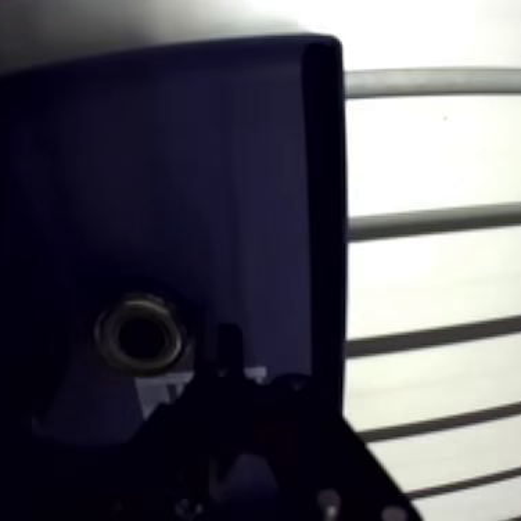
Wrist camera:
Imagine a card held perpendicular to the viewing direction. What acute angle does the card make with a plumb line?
~65 degrees
